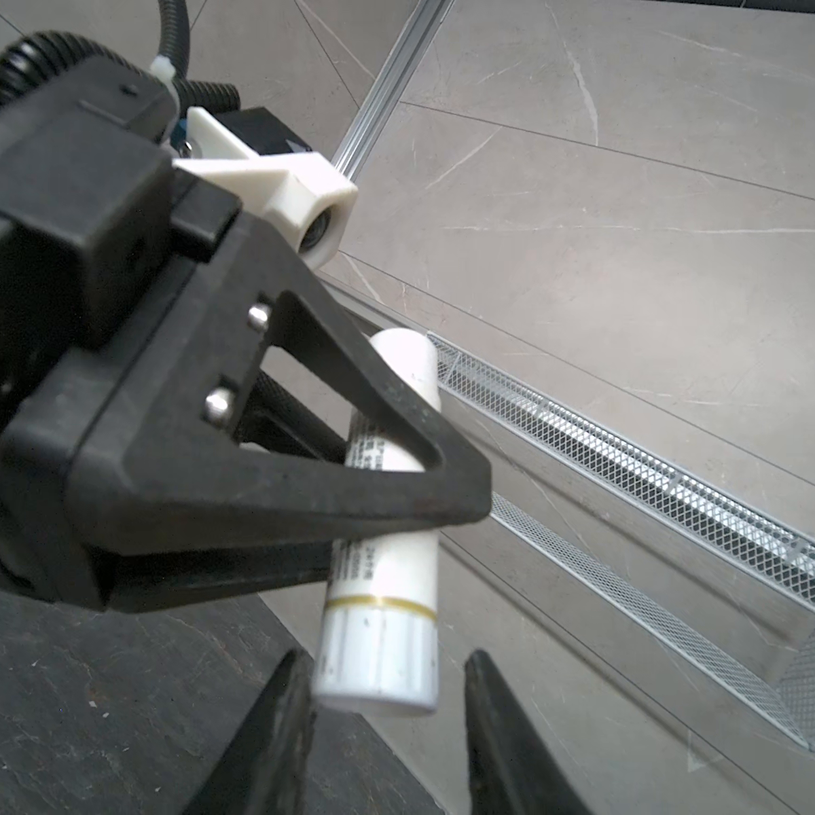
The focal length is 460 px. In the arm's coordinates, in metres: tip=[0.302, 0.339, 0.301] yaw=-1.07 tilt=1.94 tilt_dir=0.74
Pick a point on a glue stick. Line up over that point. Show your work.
Glue stick: at (385, 620)
Going straight down, the gripper lands at: (383, 669)
Offset right in the picture ≈ -0.006 m
Offset up in the picture ≈ -0.004 m
Picture right, in the arm's axes = (cos(yaw), sin(yaw)) = (cos(-1.07), sin(-1.07)) = (0.480, -0.877)
Picture up, in the arm's axes = (-sin(yaw), cos(yaw)) = (0.877, 0.480)
Move = offset right · picture right + offset up · picture up = -0.006 · (0.480, -0.877) + (-0.004) · (0.877, 0.480) = (-0.006, 0.003) m
Goal = tip + move = (0.302, 0.339) + (-0.006, 0.003) = (0.296, 0.342) m
Length of the move = √((-0.006)² + 0.003²) = 0.007 m
Lined up already (within 0.02 m)? 0.007 < 0.02, so yes
